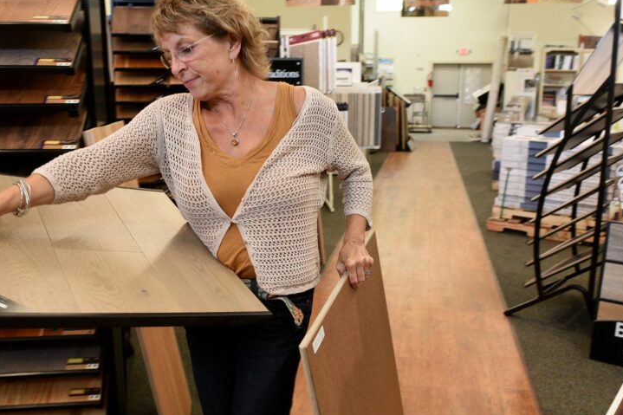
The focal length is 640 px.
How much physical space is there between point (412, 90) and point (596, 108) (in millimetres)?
15779

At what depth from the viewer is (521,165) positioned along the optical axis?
19.2ft

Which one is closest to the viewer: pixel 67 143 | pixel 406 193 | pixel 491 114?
pixel 67 143

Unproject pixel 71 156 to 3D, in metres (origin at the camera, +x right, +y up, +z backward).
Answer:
(-0.58, 0.12, -1.54)

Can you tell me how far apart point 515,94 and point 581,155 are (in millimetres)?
10197

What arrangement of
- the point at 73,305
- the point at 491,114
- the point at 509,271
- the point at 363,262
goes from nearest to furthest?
the point at 73,305 → the point at 363,262 → the point at 509,271 → the point at 491,114

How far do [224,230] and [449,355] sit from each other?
2.25 metres

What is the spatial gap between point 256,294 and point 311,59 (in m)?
5.11

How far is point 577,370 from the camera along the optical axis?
3289 mm

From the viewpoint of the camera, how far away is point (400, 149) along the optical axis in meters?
12.3

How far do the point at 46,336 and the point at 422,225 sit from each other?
15.3ft

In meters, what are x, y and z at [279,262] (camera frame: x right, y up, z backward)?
(-0.08, -0.14, -1.57)

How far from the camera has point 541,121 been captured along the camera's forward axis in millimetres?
9443

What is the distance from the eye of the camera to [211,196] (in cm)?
153

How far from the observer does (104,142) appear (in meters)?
1.59

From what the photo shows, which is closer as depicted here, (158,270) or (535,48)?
(158,270)

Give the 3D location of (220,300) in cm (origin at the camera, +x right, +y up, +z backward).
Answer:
(-18, -19, -128)

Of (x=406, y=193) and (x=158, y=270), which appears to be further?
(x=406, y=193)

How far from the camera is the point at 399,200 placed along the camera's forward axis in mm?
7580

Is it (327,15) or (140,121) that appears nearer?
(140,121)

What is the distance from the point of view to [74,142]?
2.09 m

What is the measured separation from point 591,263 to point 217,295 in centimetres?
300

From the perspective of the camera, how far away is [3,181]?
158 cm
